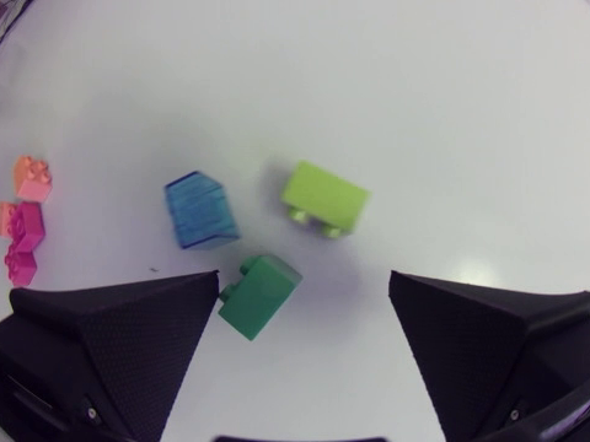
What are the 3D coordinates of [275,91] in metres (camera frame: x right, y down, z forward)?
(-0.012, -0.075, 0.150)

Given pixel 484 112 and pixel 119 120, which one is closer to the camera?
pixel 484 112

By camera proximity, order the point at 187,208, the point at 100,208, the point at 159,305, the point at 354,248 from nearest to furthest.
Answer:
1. the point at 159,305
2. the point at 187,208
3. the point at 354,248
4. the point at 100,208

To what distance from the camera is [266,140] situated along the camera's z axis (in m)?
0.147

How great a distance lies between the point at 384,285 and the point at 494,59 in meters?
0.175

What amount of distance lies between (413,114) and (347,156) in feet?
0.155

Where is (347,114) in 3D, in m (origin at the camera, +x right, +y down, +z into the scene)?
(0.028, -0.058, 0.144)

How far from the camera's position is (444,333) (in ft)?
0.236

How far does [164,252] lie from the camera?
14.9cm

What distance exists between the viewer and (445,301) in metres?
0.073

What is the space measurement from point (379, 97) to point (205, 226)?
4.53 inches

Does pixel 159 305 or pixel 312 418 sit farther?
pixel 312 418

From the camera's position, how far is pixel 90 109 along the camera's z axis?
168mm

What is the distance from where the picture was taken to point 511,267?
12.5cm

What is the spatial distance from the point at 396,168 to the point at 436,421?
15.5cm

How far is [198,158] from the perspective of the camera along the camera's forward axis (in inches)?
5.95

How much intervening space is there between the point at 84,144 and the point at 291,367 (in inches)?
8.37

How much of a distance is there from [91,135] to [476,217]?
26.5 cm

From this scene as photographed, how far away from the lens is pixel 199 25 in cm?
16.3

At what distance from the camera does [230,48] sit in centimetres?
15.7

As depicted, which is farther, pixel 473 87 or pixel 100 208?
pixel 100 208

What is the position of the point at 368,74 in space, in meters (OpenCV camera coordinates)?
(0.042, -0.086, 0.144)

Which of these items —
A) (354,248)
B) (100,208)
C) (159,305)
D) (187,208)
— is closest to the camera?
(159,305)
